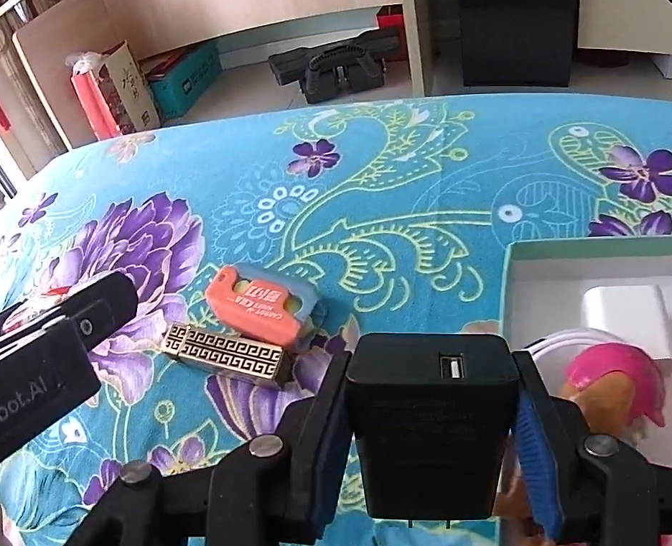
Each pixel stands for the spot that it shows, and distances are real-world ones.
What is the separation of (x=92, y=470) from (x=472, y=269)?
260 mm

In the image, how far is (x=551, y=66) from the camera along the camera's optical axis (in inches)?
40.36

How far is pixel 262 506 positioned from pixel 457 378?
2.15 inches

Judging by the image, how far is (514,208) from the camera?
0.256 m

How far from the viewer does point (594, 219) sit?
236 millimetres

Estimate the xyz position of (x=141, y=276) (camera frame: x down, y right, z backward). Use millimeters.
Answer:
(4, -151, -315)

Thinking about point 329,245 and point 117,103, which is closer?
point 329,245

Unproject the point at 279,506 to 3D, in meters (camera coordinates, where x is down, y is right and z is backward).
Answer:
(0.042, -0.012, -0.071)

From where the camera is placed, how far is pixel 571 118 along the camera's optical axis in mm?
293

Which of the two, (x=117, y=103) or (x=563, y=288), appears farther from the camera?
(x=117, y=103)

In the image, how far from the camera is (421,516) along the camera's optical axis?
0.391 feet

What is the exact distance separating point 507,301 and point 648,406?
0.093 meters

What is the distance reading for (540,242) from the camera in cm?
20.5

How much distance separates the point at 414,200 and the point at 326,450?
0.222m

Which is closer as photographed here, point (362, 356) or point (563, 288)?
point (362, 356)

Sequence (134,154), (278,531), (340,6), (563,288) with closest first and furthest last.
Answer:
(278,531), (563,288), (134,154), (340,6)

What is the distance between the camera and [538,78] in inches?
41.81

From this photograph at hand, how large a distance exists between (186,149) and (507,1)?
0.972 meters

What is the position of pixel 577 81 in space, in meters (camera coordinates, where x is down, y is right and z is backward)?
(-0.569, 0.691, -1.063)

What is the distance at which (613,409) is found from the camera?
110 millimetres

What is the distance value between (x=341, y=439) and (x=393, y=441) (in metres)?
0.017

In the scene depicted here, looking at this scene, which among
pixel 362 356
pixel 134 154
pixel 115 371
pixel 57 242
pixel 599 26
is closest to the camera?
pixel 362 356

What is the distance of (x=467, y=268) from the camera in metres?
0.243
